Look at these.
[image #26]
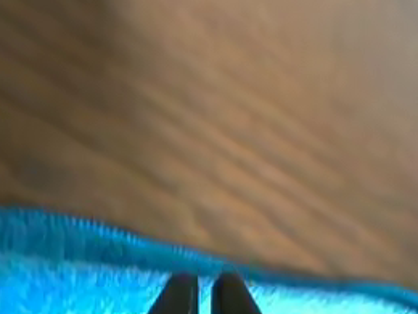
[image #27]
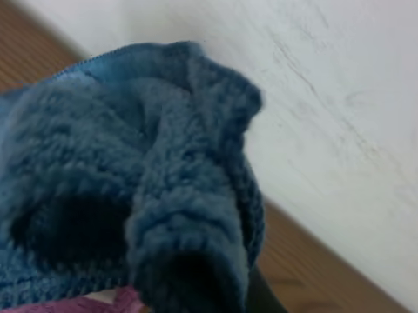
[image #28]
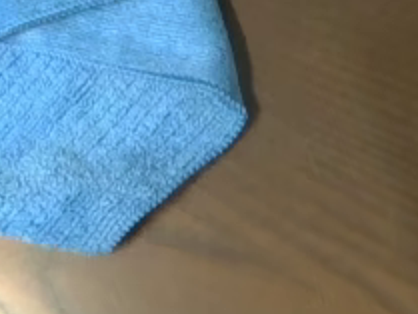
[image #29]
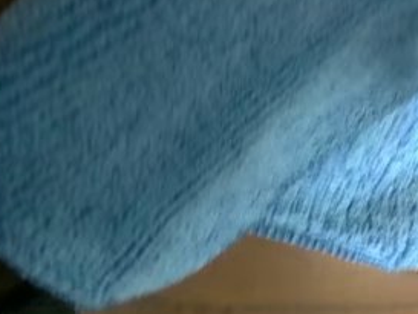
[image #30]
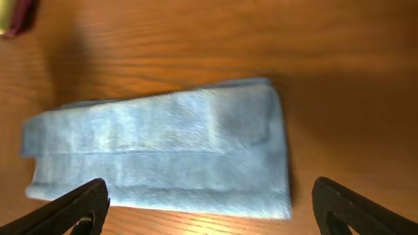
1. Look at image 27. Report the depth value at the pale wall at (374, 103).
around 22.5 centimeters
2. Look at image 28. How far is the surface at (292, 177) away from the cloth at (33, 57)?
around 12.8 centimeters
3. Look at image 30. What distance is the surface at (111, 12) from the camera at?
around 28.7 centimeters
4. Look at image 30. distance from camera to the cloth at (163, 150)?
around 22.0 centimeters
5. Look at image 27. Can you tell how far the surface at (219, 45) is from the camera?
around 24.6 centimeters
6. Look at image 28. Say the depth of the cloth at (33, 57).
around 29.8 centimeters
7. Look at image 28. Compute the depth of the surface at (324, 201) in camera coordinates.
around 27.9 centimeters
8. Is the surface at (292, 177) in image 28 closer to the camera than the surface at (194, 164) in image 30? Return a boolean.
false
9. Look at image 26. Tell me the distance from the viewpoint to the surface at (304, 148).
around 28.0 centimeters
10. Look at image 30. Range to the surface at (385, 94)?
around 15.8 centimeters
